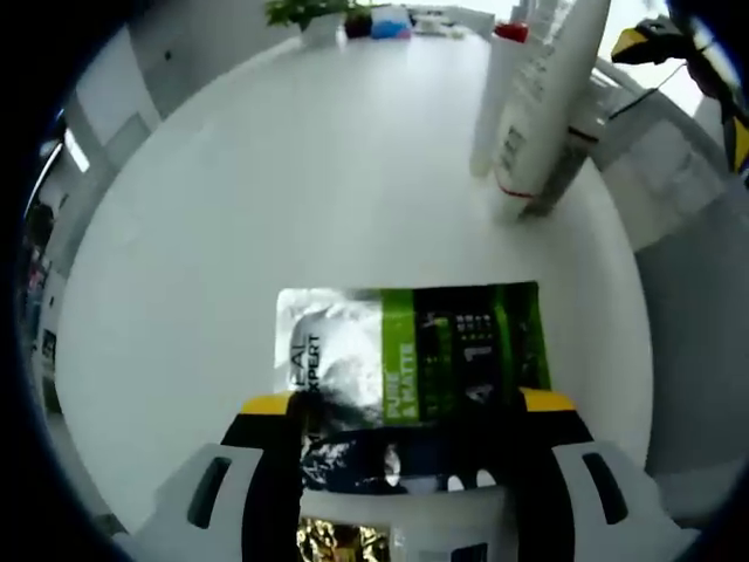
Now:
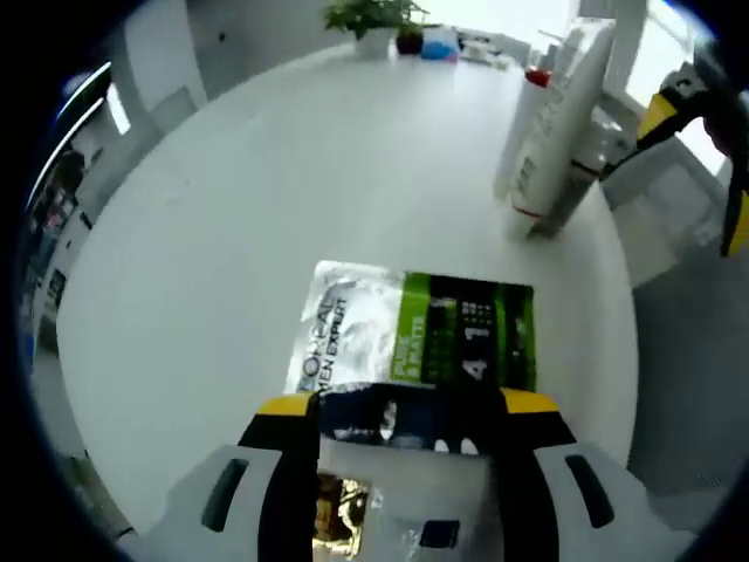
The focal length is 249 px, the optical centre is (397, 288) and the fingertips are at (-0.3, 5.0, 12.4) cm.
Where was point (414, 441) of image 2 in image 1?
[426, 484]
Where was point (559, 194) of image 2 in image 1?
[555, 167]
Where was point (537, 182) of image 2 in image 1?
[528, 156]
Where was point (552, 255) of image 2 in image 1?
[548, 236]
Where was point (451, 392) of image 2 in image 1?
[454, 422]
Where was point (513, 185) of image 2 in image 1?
[496, 162]
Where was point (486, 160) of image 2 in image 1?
[457, 135]
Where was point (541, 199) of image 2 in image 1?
[533, 176]
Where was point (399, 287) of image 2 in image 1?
[378, 308]
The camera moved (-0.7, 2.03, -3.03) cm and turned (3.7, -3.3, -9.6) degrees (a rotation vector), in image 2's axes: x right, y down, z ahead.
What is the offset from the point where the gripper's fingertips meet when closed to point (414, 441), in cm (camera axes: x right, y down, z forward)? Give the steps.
In image 1: (426, 484)
Lens distortion: too large to triangulate
Depth by eye ≈ 12.3 cm
Right of the camera ≈ 1.0 cm
Down from the camera ≈ 8.8 cm
Offset = (right, down, depth) − fingertips = (1.0, 8.8, 12.3) − (-0.3, 5.0, 12.4) = (1.3, 3.8, -0.1) cm
Would closing now pinch that exact spot? no
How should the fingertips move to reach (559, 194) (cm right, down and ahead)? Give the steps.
In image 1: (555, 167)
Lens distortion: noticeable, but triangulation still works here
Corrected for the turn = (555, 167) rotated by (-3.7, 3.3, 9.6) degrees = (589, 211)
Shift in x = 589 − 559 = 30 px
Pixels from centre = 589 − 397 = 192 px
Depth = (focal length × move right − pixels from centre × move ahead) / shift = (249 × (-0.7) − 192 × (-3.03)) / 30 = (-174.3 − (-581.76)) / 30 = 407.46 / 30 = 13.6 cm
Right of the camera ≈ 11.2 cm
Down from the camera ≈ -6.4 cm
Offset = (right, down, depth) − fingertips = (11.2, -6.4, 13.6) − (-0.3, 5.0, 12.4) = (11.5, -11.4, 1.2) cm
Would closing now pinch that exact spot? no
